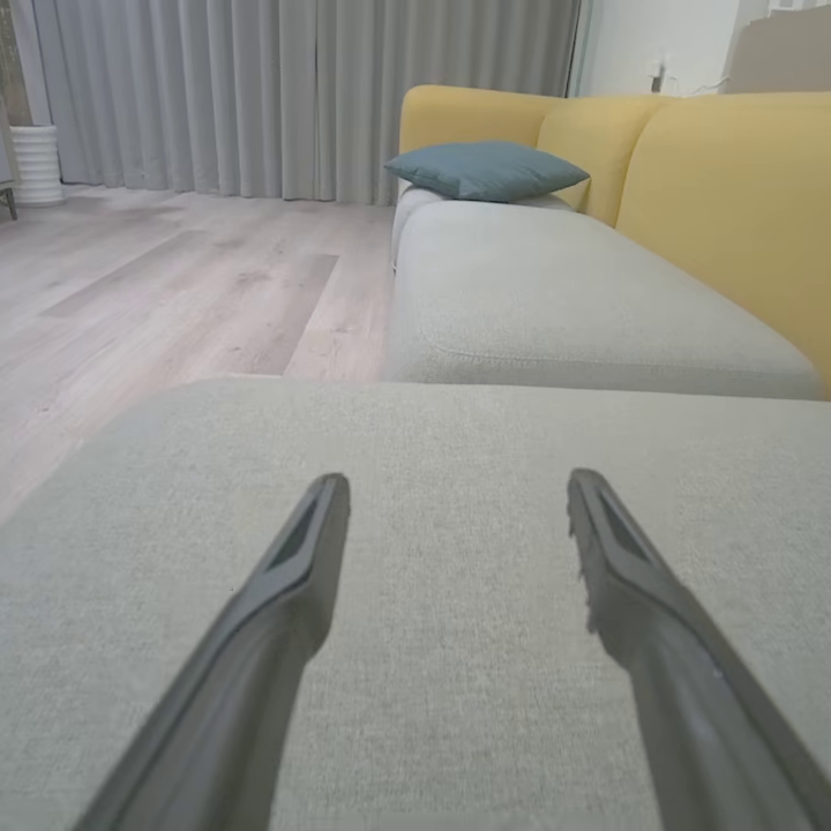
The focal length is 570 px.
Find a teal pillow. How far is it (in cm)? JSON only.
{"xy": [487, 171], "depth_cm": 162.9}
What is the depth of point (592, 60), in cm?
282.8
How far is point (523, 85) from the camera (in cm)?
330.2
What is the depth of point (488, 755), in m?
0.213
